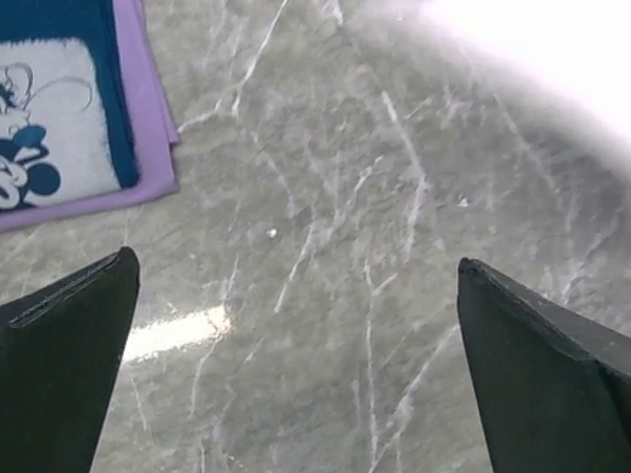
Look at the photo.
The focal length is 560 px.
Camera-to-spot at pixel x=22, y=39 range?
443 mm
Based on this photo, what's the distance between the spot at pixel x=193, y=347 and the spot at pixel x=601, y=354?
395 mm
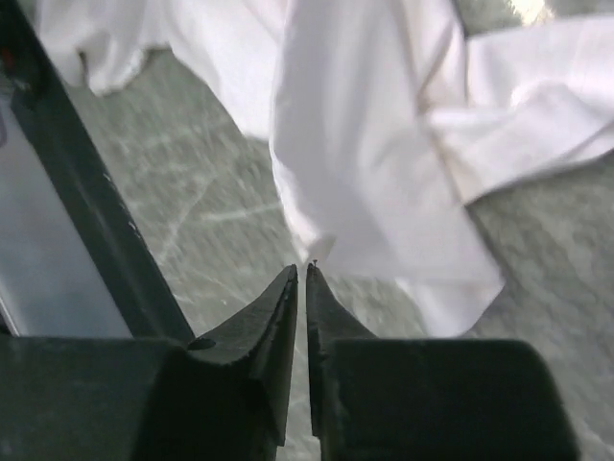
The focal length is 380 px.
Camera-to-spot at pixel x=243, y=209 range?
322 mm
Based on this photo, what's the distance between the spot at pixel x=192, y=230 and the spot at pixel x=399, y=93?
241 mm
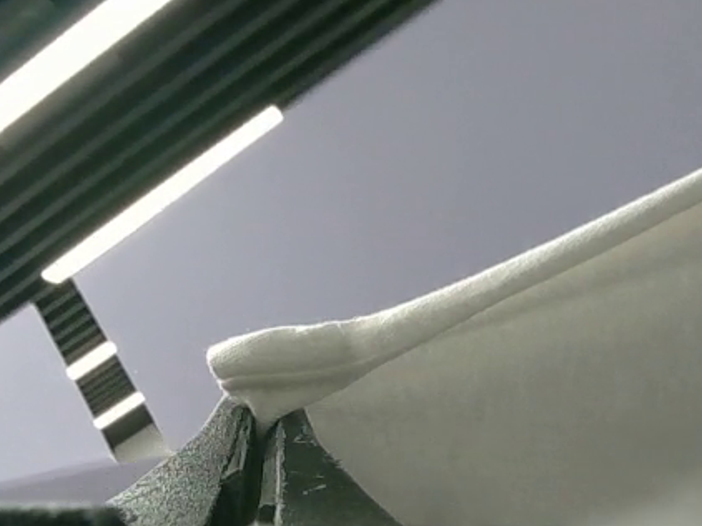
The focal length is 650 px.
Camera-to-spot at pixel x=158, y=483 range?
83 mm
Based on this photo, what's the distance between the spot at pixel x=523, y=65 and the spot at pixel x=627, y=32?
116 mm
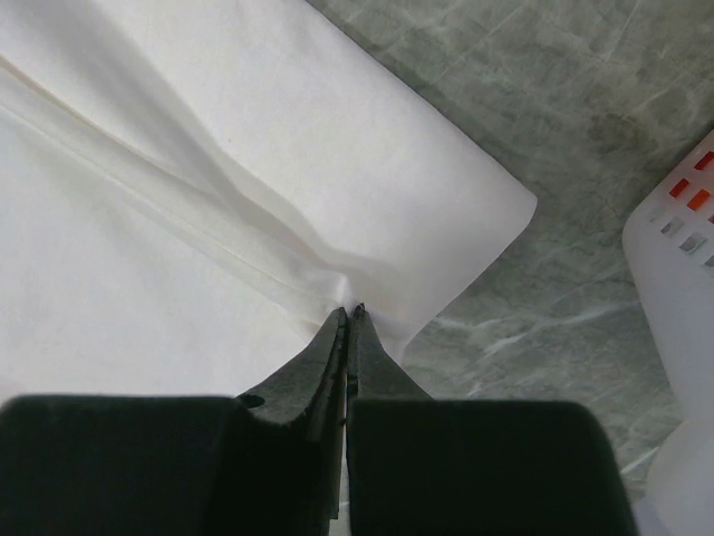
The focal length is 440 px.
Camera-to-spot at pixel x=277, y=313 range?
198 mm
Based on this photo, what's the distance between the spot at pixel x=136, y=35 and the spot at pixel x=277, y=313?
117 mm
